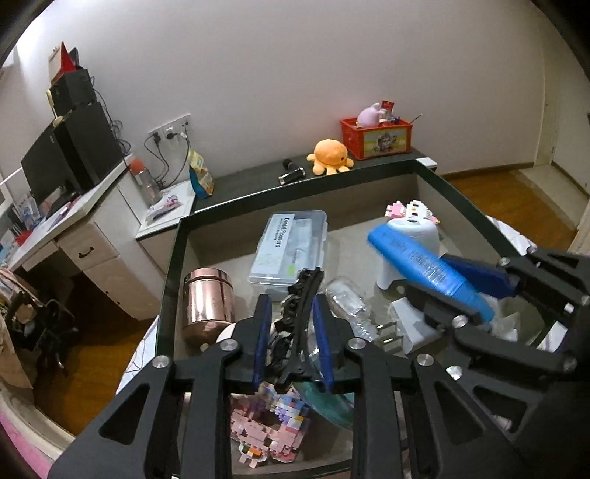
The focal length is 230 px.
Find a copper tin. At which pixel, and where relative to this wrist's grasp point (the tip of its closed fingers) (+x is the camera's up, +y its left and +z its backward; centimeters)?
(208, 299), offset (-0.7, 5.9, -2.8)

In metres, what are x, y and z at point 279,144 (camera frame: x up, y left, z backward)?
(0.509, 0.050, -1.102)

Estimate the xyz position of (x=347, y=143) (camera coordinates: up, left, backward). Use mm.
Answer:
(514, -305, -1080)

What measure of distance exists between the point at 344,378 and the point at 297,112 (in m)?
1.165

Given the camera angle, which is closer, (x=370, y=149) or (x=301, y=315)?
(x=301, y=315)

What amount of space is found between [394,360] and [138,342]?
132.5cm

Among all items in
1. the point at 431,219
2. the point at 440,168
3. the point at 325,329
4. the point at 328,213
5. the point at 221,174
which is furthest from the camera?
the point at 440,168

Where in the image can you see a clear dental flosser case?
(290,247)

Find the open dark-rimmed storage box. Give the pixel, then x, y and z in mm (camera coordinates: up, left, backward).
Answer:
[176,252], at (-10, 105, -194)

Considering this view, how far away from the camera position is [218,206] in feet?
0.743

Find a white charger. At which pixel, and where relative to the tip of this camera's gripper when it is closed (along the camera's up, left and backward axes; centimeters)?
[409,324], offset (-2.2, -8.2, -0.2)

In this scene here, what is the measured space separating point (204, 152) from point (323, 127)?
635mm

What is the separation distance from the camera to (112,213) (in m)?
0.726

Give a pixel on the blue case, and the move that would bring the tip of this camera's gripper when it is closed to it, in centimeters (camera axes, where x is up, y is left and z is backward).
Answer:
(424, 269), offset (1.9, -8.0, 1.3)

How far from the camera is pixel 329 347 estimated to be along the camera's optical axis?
0.250 ft

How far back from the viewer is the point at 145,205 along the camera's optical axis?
99.7 centimetres

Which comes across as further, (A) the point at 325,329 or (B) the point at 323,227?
(B) the point at 323,227

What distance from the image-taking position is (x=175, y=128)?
3.021 feet

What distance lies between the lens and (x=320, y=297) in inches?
4.45

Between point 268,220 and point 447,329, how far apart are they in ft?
0.612

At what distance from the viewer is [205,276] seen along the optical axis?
0.174 metres

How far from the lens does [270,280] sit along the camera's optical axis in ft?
0.577
